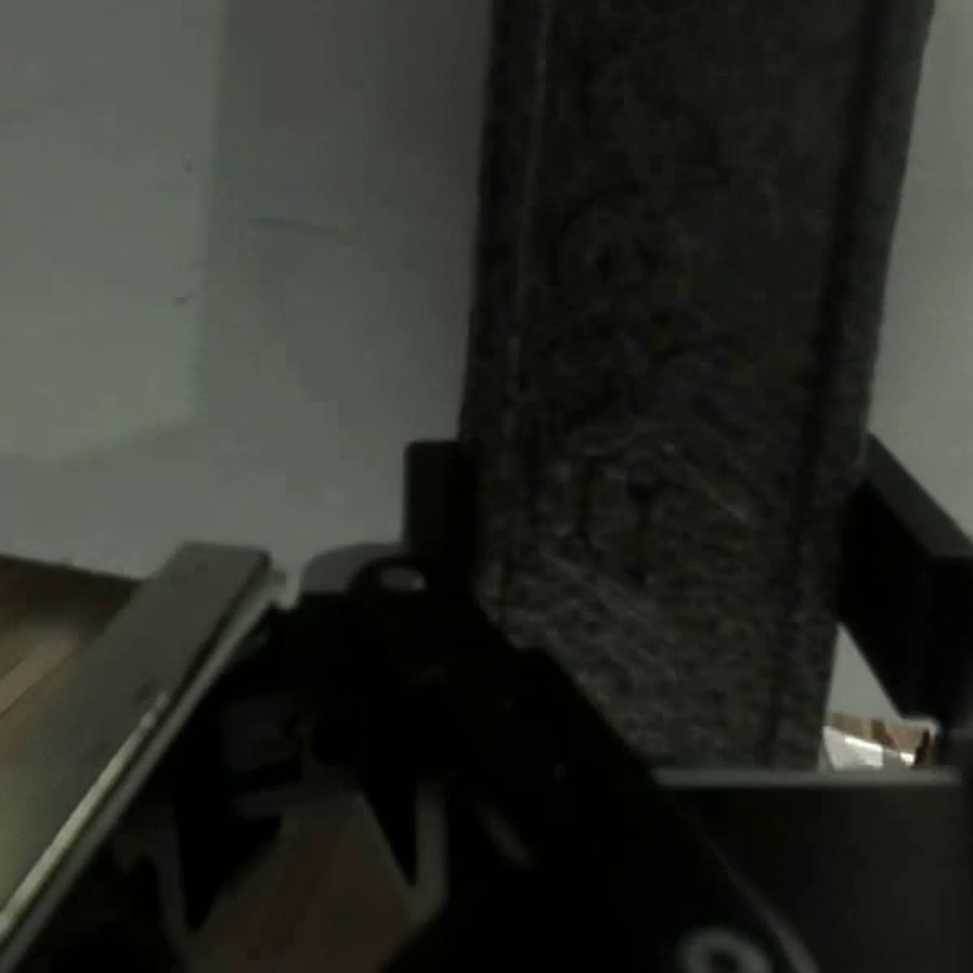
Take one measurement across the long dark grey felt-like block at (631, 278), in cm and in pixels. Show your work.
Actual size ≈ 4.9 cm
Opposite edges: (477, 265), (880, 299)
Size in pixels = √((880 − 477)² + (299 − 265)²) = 404 px
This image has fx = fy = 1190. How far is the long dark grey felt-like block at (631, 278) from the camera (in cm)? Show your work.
Distance from the camera = focal length × actual size ÷ size in pixels = 1190 × 4.9 ÷ 404 = 14.4 cm
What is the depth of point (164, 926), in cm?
9.5
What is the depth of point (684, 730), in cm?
15.8
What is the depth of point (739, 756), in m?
0.158
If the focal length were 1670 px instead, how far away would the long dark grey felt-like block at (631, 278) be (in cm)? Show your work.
Distance from the camera = focal length × actual size ÷ size in pixels = 1670 × 4.9 ÷ 404 = 20.3 cm
